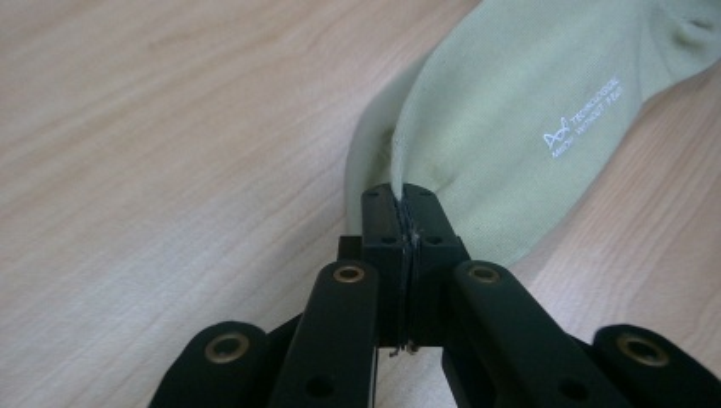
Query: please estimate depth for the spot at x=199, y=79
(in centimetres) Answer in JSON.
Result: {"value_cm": 16.0}
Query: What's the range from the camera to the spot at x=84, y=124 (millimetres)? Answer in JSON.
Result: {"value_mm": 149}
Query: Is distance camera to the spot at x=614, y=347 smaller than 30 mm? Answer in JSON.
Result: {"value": false}
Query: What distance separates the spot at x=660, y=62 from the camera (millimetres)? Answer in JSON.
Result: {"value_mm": 169}
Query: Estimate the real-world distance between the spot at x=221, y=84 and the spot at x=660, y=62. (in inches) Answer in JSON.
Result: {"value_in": 7.9}
